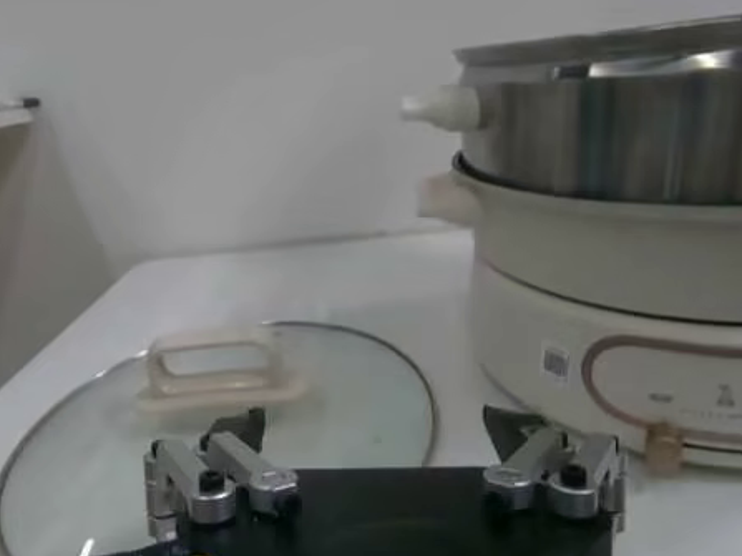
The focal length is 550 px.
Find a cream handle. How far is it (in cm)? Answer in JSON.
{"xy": [219, 367], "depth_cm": 37.8}
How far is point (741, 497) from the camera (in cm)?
27.2
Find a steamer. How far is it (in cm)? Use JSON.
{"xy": [676, 228], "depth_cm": 24.1}
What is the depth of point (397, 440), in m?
0.340
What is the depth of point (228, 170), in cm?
70.1
